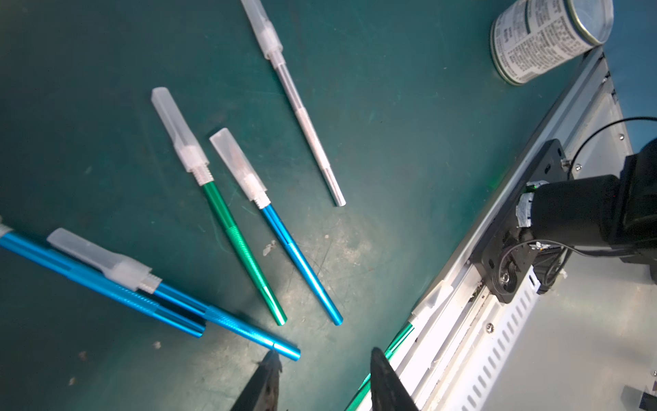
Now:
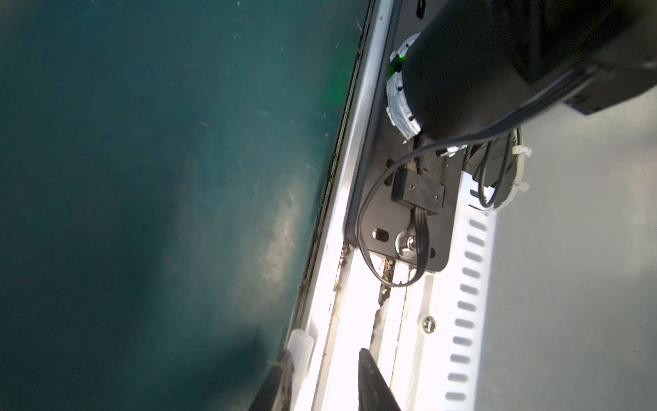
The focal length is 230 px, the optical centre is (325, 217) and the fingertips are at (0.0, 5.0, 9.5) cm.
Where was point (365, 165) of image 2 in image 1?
[495, 225]
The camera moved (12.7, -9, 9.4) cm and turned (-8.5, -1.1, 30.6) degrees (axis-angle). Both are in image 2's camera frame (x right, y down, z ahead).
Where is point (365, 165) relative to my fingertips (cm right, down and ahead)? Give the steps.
Same point in image 1: (495, 225)
Lens distortion: small
With the camera's turn undone = (495, 225) rotated by (8.5, 1.1, -30.6) degrees = (478, 99)
Disparity in x = 478 − 365 = 113 px
Pixels from centre = 478 − 325 = 153 px
Depth = (focal length × move right − pixels from centre × move ahead) ÷ disparity = (230 × 12.7 − 153 × 9.4) ÷ 113 = (2921 − 1438.2) ÷ 113 = 1482.8 ÷ 113 = 13.1 cm
Right of the camera ≈ 2.3 cm
Down from the camera ≈ -2.8 cm
From the fingertips = (right, down, depth) − fingertips = (2.3, -2.8, 13.1) − (0.0, 5.0, 9.5) = (2.3, -7.8, 3.6) cm
Between the fingers? no
